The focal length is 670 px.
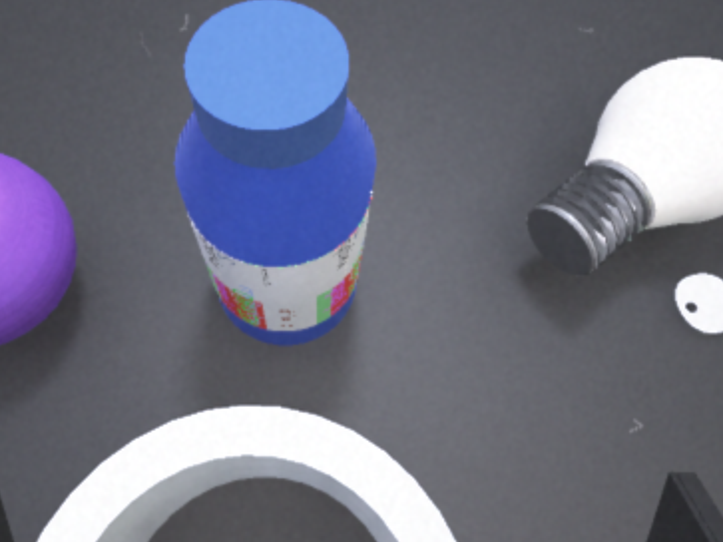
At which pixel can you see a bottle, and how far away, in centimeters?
(275, 168), 12.7 centimeters

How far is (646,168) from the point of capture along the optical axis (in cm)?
19.6

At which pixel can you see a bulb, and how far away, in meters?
(662, 162), 0.195 meters

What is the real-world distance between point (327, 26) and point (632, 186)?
0.112 meters

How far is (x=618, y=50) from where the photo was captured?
0.866 feet

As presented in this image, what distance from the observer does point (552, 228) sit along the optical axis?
199 mm

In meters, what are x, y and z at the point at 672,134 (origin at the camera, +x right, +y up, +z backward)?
(0.088, 0.039, -0.195)

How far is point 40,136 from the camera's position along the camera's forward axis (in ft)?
0.764

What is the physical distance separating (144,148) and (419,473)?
142mm

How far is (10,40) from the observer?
0.248m

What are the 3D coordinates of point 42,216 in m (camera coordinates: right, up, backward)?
(-0.085, 0.015, -0.176)

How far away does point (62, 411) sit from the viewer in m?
0.198

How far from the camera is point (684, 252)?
0.232 metres

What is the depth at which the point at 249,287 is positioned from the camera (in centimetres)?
16.7
